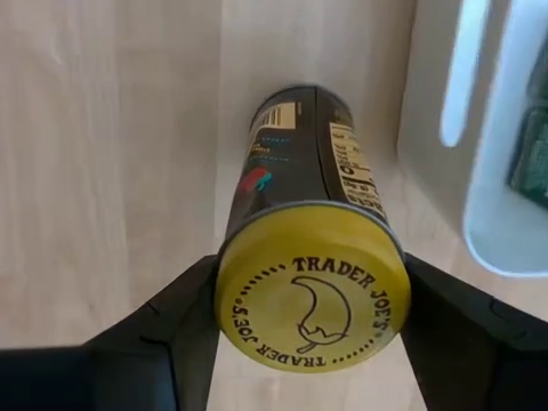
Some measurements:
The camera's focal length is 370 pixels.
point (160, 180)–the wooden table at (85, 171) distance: 4 centimetres.
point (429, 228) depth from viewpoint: 21 centimetres.
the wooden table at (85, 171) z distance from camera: 19 centimetres.
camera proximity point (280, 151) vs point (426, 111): Point (280, 151).
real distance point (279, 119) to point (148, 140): 8 centimetres.
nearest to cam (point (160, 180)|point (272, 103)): Point (272, 103).
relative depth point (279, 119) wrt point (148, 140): -4 centimetres.
